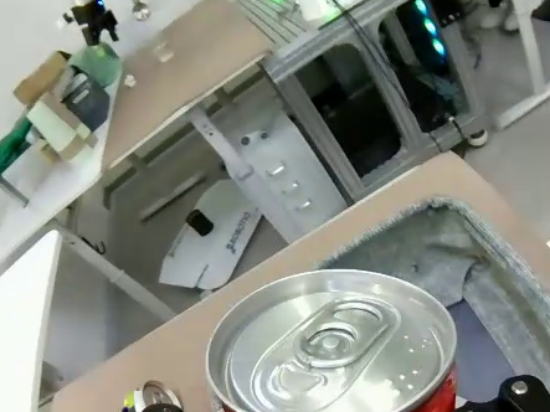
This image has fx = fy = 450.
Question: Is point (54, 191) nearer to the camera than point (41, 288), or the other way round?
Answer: point (41, 288)

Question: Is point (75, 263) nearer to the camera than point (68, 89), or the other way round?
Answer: point (68, 89)

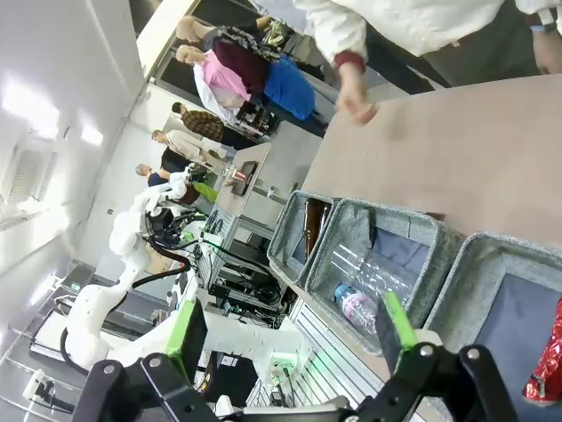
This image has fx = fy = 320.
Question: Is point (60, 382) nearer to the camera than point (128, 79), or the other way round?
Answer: point (60, 382)

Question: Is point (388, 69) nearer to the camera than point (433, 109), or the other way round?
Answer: point (433, 109)

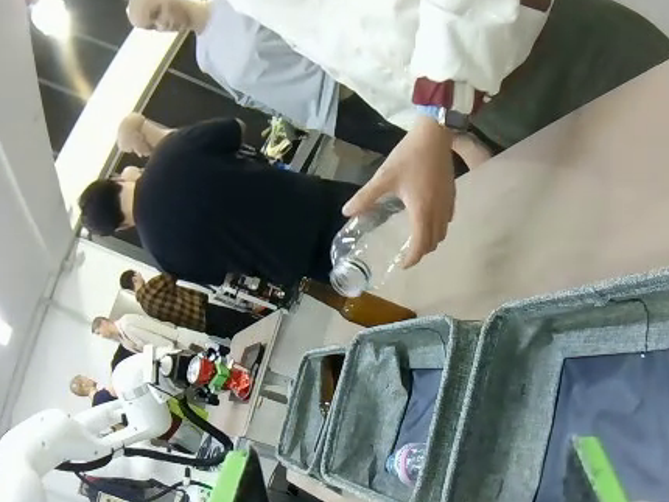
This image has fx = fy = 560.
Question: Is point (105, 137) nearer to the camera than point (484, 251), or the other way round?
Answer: point (484, 251)

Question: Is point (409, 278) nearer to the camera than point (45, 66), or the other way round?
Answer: point (409, 278)

